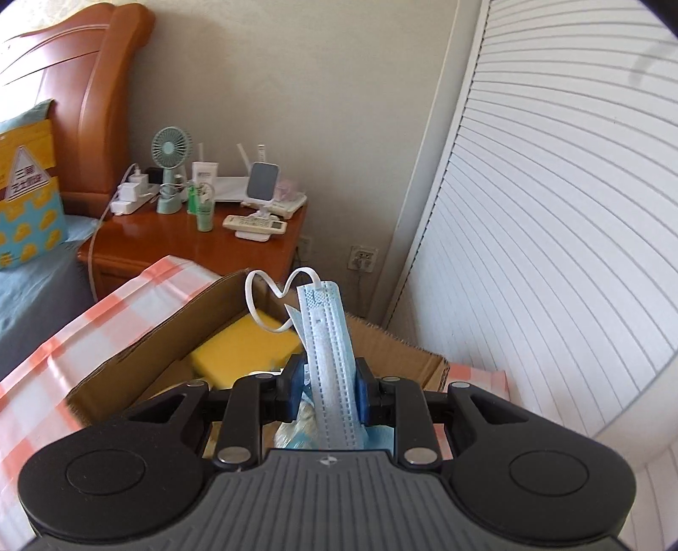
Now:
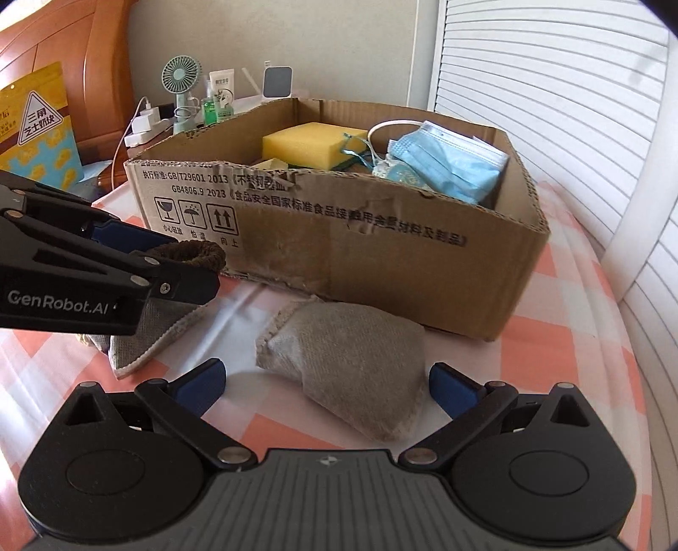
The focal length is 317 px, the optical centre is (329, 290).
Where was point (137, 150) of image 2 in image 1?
[121, 218]
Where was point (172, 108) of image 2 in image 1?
[161, 176]
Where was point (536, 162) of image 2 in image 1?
[504, 347]
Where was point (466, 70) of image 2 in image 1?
[468, 195]
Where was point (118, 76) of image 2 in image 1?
[111, 133]
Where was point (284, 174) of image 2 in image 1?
hidden
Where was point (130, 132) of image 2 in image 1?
[117, 198]
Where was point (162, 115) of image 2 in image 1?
[151, 181]
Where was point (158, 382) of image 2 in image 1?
on the gripper
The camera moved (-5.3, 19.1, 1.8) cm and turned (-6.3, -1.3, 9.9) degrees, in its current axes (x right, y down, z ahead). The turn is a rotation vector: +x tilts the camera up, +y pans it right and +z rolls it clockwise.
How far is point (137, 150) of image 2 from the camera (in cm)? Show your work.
Match in image 1: (121, 218)
Lens distortion: too large to triangulate
Depth ≈ 59.6 cm
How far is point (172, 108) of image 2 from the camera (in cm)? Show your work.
Match in image 1: (161, 176)
Lens distortion: too large to triangulate
Depth ≈ 69.3 cm
